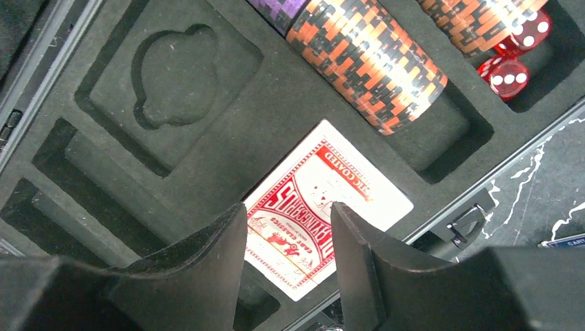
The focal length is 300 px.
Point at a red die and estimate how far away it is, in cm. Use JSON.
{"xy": [502, 72], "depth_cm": 14.2}
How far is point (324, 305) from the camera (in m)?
0.185
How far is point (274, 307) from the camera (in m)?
0.197
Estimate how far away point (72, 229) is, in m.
0.217
